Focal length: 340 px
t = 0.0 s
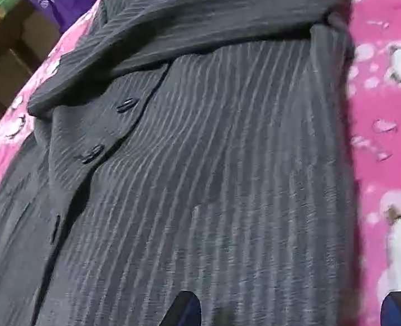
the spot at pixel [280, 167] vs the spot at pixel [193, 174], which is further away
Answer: spot at pixel [193, 174]
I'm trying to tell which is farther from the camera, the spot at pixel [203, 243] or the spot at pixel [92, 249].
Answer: spot at pixel [92, 249]
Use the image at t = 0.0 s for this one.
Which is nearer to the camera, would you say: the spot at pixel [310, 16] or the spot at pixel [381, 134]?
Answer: spot at pixel [381, 134]
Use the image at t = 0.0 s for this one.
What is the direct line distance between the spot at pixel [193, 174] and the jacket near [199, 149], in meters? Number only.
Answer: 0.020
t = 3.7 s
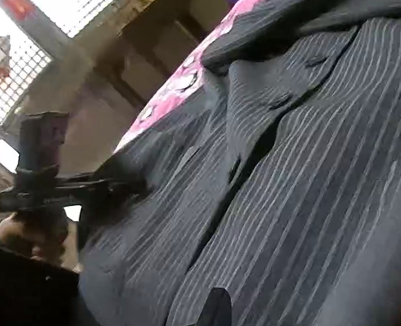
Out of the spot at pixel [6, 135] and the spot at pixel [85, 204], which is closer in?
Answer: spot at pixel [85, 204]
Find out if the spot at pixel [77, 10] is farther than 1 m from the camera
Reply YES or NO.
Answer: YES.
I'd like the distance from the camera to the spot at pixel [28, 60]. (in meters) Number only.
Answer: 2.371
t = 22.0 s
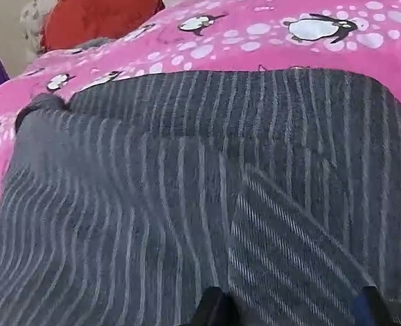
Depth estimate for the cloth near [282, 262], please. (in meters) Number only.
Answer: 0.112
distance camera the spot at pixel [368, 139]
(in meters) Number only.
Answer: 0.133
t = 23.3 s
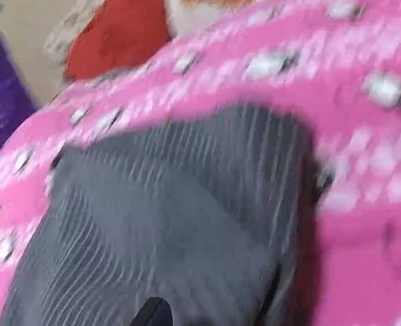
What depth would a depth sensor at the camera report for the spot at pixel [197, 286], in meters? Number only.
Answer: 0.160
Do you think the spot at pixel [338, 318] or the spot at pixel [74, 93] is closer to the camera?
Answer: spot at pixel [338, 318]
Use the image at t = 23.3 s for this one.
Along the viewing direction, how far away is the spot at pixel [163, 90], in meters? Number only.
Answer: 0.365
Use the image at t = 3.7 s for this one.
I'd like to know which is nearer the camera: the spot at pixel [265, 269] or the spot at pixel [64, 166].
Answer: spot at pixel [265, 269]
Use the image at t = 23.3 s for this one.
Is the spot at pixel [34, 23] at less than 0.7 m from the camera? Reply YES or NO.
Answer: NO.
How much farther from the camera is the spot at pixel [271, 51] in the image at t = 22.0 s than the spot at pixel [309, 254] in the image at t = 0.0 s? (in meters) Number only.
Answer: 0.107
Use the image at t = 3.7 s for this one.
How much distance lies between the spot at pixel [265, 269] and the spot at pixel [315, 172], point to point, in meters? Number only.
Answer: 0.056
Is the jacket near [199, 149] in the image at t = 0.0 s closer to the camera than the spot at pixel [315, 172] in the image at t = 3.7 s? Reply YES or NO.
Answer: NO.
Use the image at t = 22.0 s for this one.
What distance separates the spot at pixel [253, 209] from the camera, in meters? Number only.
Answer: 0.125
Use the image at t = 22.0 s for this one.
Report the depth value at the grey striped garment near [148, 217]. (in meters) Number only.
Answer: 0.146
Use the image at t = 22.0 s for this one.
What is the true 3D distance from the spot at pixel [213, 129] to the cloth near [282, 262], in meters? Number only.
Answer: 0.078
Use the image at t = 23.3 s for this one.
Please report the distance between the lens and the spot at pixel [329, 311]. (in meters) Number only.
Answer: 0.150
